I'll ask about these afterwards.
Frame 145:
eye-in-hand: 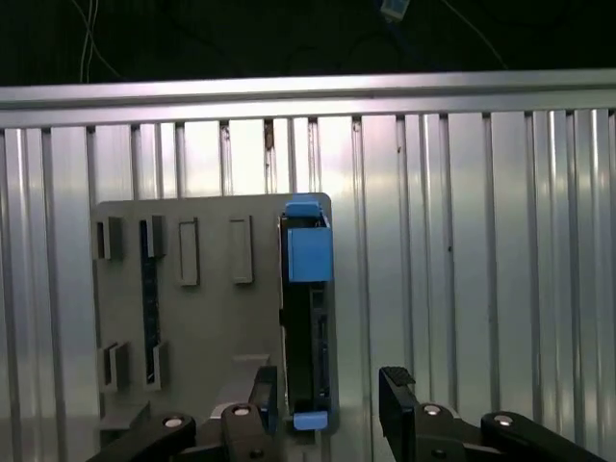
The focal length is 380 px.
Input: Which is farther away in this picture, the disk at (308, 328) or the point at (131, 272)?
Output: The point at (131, 272).
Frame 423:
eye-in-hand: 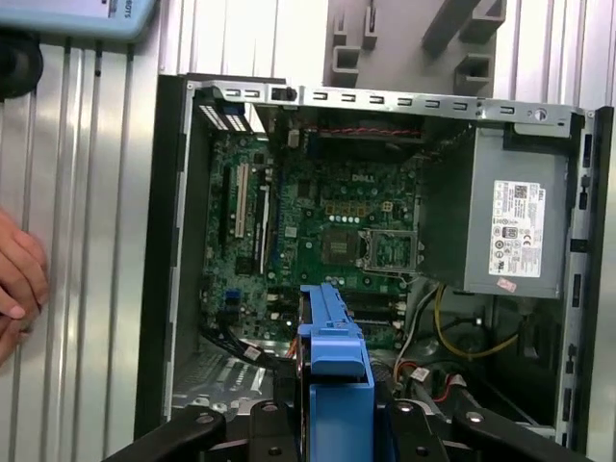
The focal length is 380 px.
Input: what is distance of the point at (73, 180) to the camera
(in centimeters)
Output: 47.7 cm.
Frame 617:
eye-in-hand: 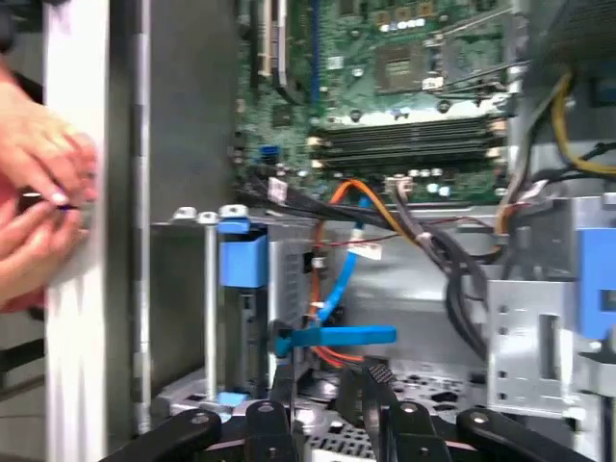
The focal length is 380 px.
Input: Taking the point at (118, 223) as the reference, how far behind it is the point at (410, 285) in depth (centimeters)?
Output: 11.7 cm.
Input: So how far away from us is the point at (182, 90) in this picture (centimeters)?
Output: 29.4 cm.
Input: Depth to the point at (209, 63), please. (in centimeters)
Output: 34.1 cm.
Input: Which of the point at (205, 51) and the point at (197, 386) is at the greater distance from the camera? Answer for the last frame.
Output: The point at (205, 51).
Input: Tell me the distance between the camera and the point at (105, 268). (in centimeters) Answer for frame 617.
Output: 22.5 cm.
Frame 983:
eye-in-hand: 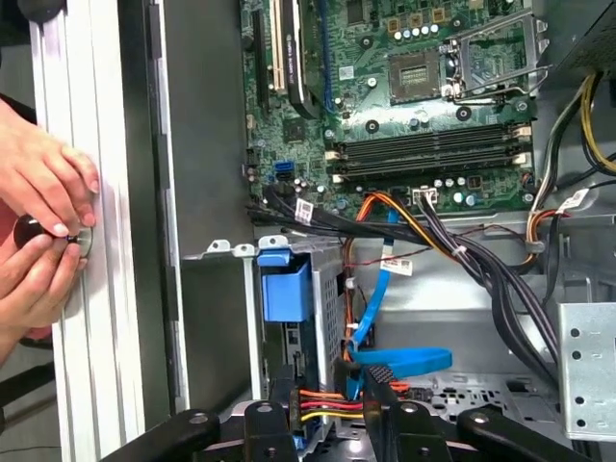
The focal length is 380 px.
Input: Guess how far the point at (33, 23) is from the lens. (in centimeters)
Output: 47.4 cm.
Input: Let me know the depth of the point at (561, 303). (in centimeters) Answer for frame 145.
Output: 35.3 cm.
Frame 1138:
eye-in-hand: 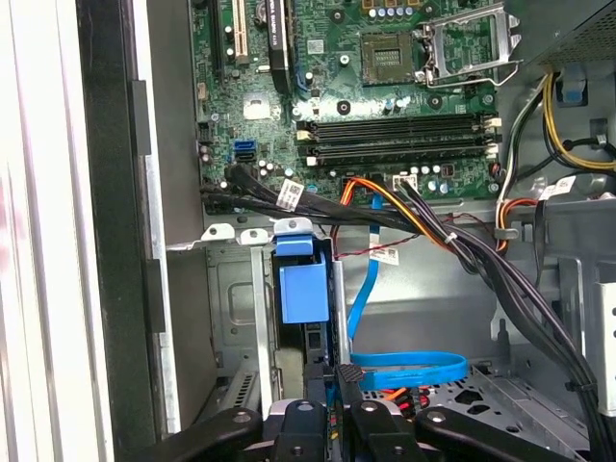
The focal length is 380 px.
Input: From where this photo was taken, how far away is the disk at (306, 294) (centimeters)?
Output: 17.4 cm.
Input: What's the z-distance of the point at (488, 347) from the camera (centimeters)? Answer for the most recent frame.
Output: 33.2 cm.
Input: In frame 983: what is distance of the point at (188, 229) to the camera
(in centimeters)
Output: 23.8 cm.
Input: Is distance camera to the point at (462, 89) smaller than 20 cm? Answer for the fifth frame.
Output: No.
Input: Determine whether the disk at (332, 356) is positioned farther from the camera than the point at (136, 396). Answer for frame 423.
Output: No.
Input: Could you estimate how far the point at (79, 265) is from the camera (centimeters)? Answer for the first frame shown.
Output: 34.2 cm.
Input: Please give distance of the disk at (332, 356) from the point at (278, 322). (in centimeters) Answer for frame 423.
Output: 33.3 cm.
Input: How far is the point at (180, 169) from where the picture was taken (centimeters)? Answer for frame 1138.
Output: 25.1 cm.
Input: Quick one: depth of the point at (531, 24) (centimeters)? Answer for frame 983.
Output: 27.8 cm.
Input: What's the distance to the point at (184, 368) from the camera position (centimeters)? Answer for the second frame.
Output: 39.7 cm.
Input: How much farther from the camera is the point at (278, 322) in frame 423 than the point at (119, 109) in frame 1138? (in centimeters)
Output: 29.6 cm.
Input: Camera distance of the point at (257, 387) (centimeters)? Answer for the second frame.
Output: 35.2 cm.
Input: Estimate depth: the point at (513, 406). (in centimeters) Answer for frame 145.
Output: 35.3 cm.
